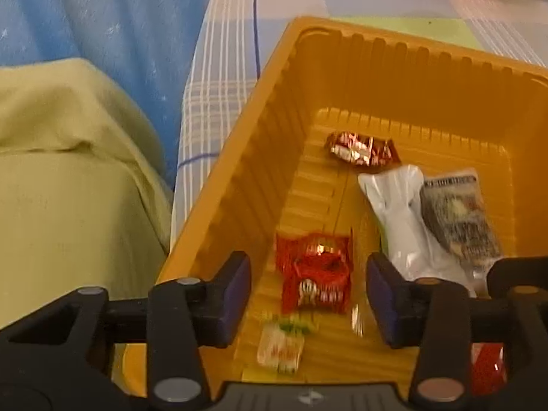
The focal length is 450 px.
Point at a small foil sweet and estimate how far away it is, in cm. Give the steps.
Position in the image: (359, 150)
Endpoints: (326, 144), (398, 157)
Apparent span = √((398 - 326)² + (157 - 144)²) = 73 px
True span ≈ 5.1 cm
Distance from the camera = focal length · true span / apparent span = 450 · 5.1 / 73 = 31.4 cm
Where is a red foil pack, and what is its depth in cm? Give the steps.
Position in the image: (313, 264)
Endpoints: (281, 273), (351, 272)
Apparent span = √((351 - 281)² + (273 - 272)²) = 70 px
True span ≈ 3.9 cm
Distance from the camera = focal length · true span / apparent span = 450 · 3.9 / 70 = 25.1 cm
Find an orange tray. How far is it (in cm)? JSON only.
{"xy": [453, 106], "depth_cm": 32.8}
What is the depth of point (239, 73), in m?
0.378
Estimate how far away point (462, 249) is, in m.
0.247
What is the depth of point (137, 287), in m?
0.689
